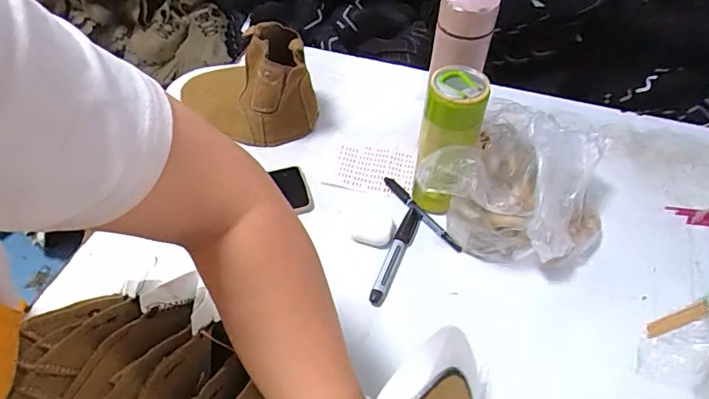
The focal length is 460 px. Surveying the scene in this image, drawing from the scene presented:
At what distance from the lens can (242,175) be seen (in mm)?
294

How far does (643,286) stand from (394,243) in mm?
297

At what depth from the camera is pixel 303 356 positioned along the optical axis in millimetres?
314

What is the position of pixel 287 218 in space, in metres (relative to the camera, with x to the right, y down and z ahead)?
(-0.046, 0.013, 0.318)

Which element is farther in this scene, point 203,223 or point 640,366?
point 640,366

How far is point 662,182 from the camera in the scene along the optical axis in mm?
654

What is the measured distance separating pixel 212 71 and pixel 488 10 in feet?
1.702

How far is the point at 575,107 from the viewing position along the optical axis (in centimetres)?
74.9

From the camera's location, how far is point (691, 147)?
0.701 m

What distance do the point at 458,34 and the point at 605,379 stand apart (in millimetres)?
396

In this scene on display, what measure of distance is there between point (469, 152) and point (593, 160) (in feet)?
0.570

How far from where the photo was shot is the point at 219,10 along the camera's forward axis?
2.007 m

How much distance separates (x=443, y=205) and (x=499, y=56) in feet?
3.405

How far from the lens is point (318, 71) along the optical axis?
34.03 inches

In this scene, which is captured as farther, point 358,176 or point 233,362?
point 358,176

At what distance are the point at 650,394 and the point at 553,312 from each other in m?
0.115

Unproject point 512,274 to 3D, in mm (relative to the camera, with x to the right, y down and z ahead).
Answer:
(189, 90, 554)

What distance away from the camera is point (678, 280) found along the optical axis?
1.804ft

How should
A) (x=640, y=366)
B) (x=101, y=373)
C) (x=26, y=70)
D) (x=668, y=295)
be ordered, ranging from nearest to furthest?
(x=26, y=70) → (x=101, y=373) → (x=640, y=366) → (x=668, y=295)

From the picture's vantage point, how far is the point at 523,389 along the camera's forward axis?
1.543 ft

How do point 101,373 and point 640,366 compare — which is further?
point 640,366

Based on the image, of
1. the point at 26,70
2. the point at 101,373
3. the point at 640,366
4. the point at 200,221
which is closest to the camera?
the point at 26,70

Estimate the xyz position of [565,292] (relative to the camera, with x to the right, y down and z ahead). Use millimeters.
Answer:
(245, 108, 539)
